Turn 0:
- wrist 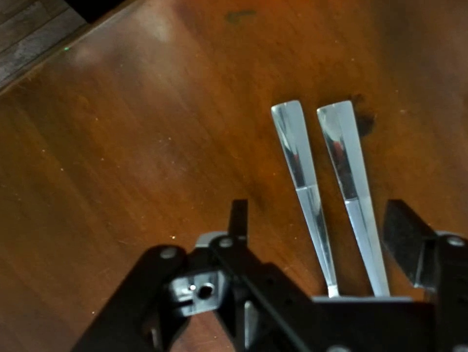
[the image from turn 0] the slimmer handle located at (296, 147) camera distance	7.3 in
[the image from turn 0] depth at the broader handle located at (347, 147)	7.3 in
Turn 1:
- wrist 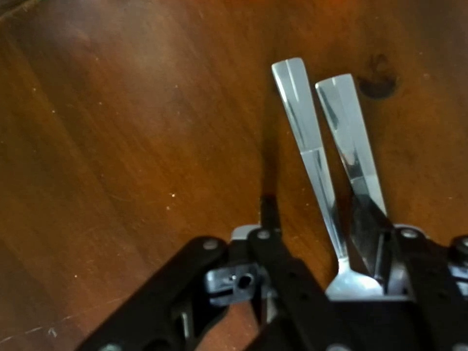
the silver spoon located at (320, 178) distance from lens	6.8 in
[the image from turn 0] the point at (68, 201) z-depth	7.5 in
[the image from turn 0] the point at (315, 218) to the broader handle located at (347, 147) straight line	1.6 in
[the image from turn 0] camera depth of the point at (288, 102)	7.3 in
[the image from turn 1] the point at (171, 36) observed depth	6.8 in
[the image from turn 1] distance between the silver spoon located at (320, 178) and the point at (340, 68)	2.2 in
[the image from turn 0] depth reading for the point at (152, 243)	7.6 in
